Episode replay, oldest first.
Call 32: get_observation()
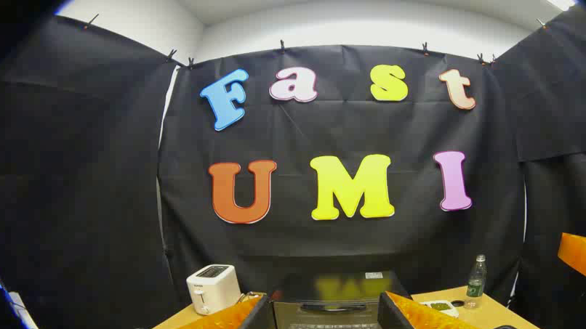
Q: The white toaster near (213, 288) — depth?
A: ~570 mm
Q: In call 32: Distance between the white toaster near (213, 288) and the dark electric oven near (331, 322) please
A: ~378 mm
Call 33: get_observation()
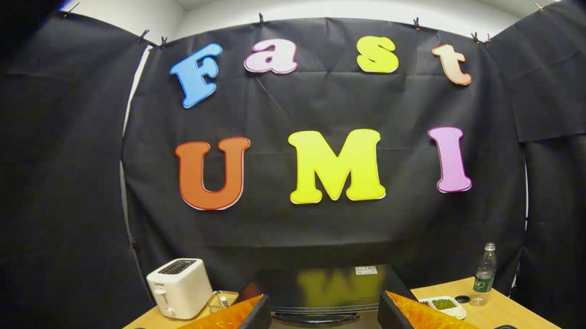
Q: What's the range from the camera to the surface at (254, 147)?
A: ~822 mm
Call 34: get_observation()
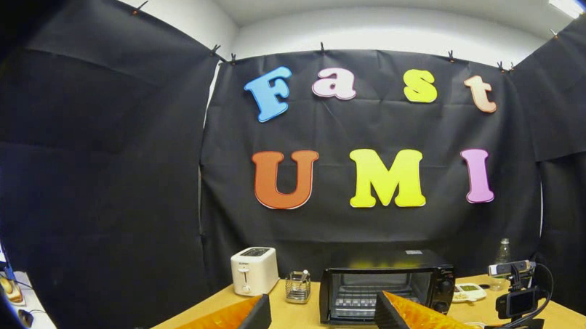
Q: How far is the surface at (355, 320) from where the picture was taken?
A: ~414 mm
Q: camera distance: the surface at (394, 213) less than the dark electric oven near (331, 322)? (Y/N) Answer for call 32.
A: N
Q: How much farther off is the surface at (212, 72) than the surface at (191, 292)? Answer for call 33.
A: ~401 mm
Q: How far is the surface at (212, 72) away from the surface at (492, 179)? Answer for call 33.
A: ~1273 mm
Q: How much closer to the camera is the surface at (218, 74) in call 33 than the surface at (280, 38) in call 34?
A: 638 mm
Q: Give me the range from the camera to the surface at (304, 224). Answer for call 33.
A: ~741 mm
